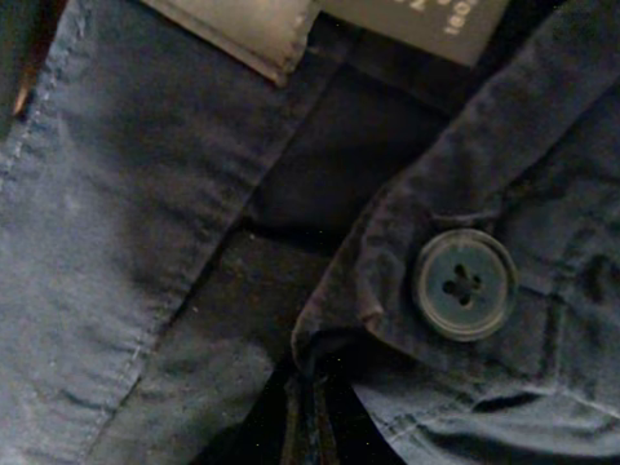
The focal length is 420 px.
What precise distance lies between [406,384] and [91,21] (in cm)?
9.3

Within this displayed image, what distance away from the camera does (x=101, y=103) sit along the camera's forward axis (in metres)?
0.073

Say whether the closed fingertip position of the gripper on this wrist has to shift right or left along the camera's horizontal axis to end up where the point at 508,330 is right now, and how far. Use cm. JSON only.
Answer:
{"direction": "right", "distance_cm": 4.4}

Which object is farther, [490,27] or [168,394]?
[168,394]

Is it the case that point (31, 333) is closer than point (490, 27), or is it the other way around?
point (490, 27)

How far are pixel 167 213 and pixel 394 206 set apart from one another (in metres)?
0.044

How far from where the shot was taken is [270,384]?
79mm

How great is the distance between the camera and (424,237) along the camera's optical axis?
0.083m

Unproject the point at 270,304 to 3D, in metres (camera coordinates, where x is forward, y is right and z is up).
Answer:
(0.087, -0.008, -0.015)

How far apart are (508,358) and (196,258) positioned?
7.0 centimetres

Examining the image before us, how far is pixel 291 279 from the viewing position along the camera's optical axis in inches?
3.36

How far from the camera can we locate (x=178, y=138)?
0.249ft

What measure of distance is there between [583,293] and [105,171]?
0.099 metres

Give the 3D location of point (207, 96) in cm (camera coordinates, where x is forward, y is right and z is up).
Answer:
(7.3, -1.8, 2.4)

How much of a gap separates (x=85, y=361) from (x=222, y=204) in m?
0.048

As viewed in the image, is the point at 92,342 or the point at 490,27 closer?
the point at 490,27

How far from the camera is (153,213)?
3.19 inches

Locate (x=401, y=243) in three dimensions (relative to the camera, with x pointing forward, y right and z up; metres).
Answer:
(0.083, 0.018, -0.002)

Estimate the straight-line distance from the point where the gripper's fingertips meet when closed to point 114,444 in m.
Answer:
0.049

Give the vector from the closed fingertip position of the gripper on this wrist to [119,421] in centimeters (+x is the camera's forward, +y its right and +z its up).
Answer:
(0.2, -4.3, -1.1)

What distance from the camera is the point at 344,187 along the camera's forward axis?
79mm

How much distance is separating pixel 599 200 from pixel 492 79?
3.3 cm

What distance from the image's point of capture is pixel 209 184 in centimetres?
7.9

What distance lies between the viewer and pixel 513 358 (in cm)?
9.1
